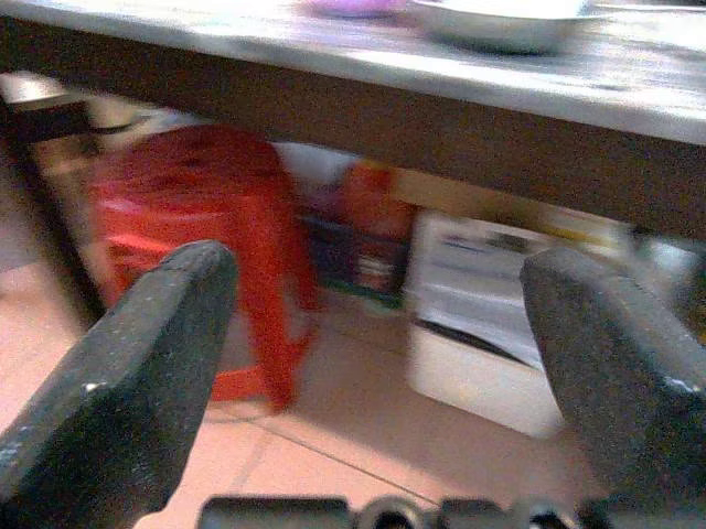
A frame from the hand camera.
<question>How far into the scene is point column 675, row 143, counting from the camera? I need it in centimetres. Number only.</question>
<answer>26.7</answer>
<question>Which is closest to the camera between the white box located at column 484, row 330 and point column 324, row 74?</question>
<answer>point column 324, row 74</answer>
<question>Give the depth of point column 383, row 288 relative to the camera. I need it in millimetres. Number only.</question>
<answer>1101</answer>
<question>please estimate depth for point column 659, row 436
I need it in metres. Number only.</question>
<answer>0.062</answer>
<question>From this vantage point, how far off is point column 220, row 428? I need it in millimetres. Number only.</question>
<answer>896</answer>
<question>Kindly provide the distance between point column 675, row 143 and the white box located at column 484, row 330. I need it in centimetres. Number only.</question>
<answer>54.1</answer>
